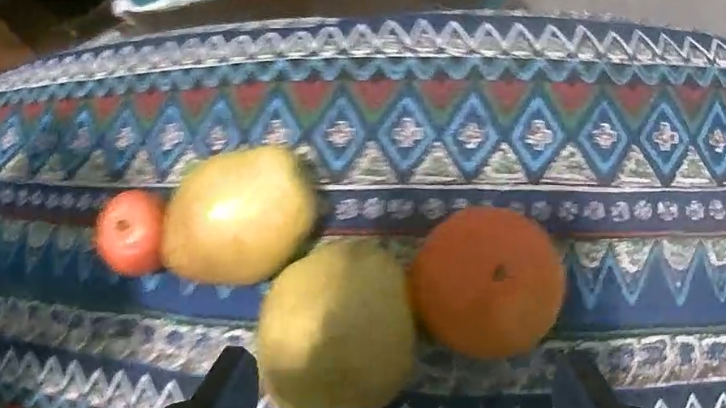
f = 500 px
**Question:** Suppose the image is cut down the middle and the two halves trade places. Would the orange near (489, 282) then sit in the left-hand half?
**Answer:** yes

**Question:** Which thirds line would the orange near (489, 282) have to cross the centre of the frame to reach: left or right?
**Answer:** left

**Question:** Looking at a transparency of this image from its reverse side, is the tomato near (128, 231) to the left or right?
**Answer:** right

**Question:** If arms enter from the left and right edges of the photo and the nearer arm always does the grasp, should the left arm take the tomato near (128, 231)?
**Answer:** yes

